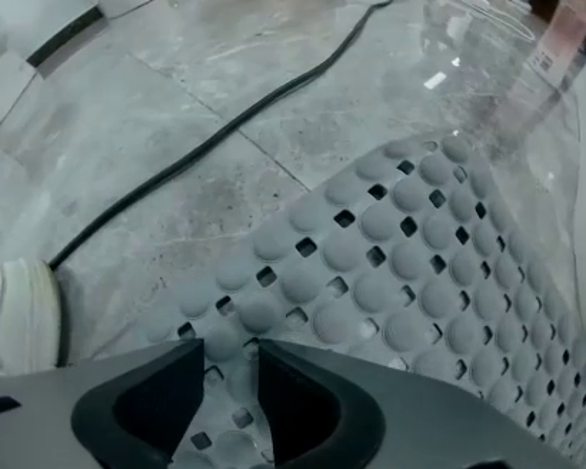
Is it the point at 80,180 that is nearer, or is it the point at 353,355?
the point at 353,355

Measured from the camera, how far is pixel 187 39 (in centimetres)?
25.2

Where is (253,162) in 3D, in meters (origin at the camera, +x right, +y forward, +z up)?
(-0.027, 0.153, 0.053)

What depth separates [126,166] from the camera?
156mm

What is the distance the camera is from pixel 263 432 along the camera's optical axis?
97 millimetres

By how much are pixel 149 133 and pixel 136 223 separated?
102 mm

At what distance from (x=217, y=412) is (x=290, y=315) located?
73mm

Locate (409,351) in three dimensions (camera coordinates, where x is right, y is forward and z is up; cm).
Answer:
(6.7, 11.1, -6.3)

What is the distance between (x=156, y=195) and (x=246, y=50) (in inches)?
8.64

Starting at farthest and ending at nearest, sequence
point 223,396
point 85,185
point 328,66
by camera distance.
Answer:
point 328,66
point 85,185
point 223,396

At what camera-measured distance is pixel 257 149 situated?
0.515ft

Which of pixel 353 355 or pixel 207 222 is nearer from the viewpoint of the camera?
pixel 353 355

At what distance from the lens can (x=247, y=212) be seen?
13.8cm

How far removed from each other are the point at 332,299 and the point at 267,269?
0.040 metres

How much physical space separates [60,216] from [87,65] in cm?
49.4

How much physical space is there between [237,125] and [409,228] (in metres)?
0.150

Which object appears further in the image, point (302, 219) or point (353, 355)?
point (302, 219)

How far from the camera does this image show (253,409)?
0.356 feet

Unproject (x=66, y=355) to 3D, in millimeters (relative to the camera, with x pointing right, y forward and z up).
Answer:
(-169, 96, -98)

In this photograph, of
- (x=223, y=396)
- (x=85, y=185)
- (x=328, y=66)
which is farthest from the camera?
(x=328, y=66)

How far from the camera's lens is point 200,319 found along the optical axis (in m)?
0.115

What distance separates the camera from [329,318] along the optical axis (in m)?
0.117

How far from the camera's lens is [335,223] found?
0.441ft
